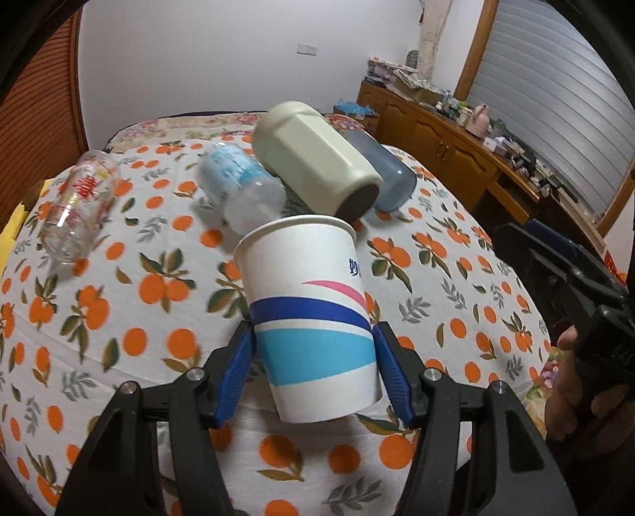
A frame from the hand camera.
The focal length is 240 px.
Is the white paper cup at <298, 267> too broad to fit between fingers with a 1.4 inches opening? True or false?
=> True
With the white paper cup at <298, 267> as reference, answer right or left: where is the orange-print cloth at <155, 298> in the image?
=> Left
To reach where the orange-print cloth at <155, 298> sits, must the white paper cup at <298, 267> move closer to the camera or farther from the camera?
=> Farther
